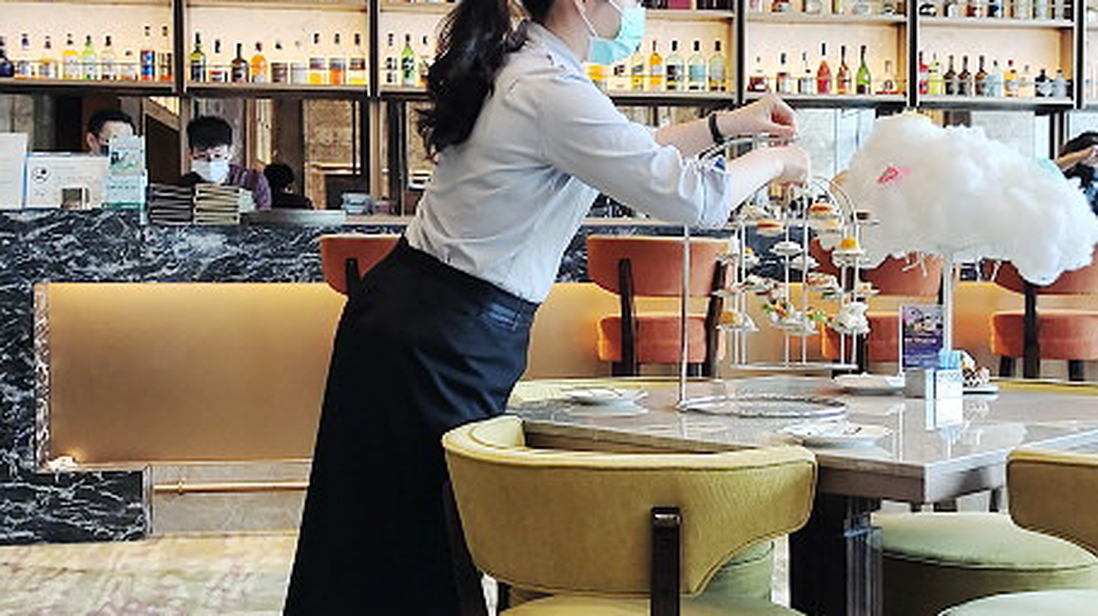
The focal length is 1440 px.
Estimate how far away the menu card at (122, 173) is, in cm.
502.6
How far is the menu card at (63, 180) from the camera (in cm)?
500.1
